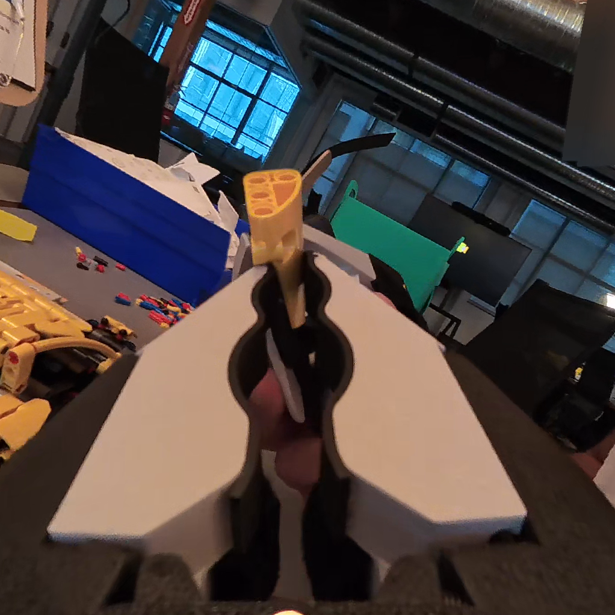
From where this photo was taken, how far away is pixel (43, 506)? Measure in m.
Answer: The camera is 0.066 m from pixel (43, 506).
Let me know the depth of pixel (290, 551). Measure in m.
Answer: About 0.271 m.
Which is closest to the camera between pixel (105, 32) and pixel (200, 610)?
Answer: Should be pixel (200, 610).
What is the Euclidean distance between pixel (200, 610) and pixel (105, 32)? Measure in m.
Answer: About 1.590 m.
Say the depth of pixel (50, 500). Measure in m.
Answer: Roughly 0.067 m.
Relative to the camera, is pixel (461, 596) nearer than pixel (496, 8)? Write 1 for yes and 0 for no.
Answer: 1
